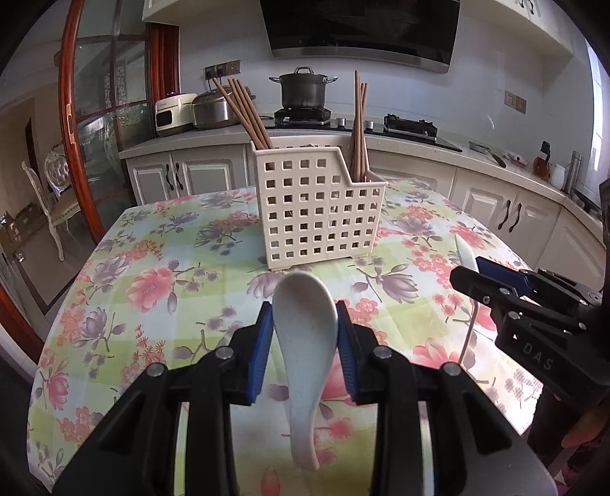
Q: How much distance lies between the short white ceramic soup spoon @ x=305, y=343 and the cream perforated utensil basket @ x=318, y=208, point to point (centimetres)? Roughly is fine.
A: ~17 cm
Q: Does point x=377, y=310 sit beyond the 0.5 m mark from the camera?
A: nope
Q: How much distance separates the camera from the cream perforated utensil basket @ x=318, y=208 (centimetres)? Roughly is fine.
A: I'd say 25 cm.
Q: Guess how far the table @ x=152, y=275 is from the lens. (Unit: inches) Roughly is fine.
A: It's about 11 in away.
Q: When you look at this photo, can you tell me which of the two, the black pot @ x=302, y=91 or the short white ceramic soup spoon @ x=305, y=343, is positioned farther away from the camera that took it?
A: It would be the black pot.
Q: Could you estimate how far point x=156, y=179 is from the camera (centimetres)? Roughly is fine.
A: Around 95 cm.
